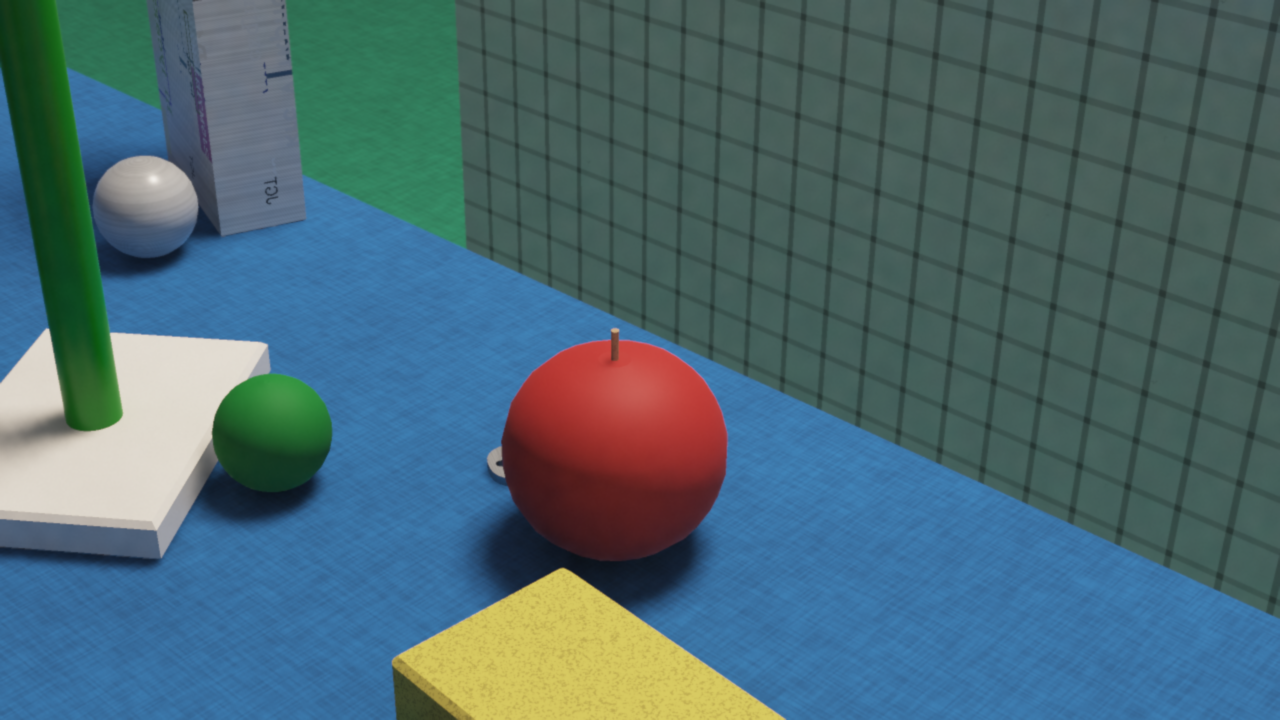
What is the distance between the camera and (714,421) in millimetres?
544

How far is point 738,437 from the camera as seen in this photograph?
62.7cm

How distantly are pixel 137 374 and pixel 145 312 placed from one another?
0.08m

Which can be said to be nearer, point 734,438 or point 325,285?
point 734,438

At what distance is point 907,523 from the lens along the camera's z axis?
582mm

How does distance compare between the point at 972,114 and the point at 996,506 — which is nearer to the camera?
the point at 996,506

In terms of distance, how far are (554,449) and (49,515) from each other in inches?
6.54

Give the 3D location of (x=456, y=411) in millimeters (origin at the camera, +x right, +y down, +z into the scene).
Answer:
(-67, 19, 640)

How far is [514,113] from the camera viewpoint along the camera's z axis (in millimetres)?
1183

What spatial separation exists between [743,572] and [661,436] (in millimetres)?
61

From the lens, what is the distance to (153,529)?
1.814 ft

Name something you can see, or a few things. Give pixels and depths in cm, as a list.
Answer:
- ball (145, 206): 71.8 cm

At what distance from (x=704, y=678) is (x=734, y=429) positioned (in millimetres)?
180

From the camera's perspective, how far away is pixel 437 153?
2.52 meters

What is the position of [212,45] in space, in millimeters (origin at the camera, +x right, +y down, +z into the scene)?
(-176, -130, 721)

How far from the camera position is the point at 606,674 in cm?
46.3

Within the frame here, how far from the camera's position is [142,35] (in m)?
2.93

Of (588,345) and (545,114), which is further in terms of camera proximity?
(545,114)
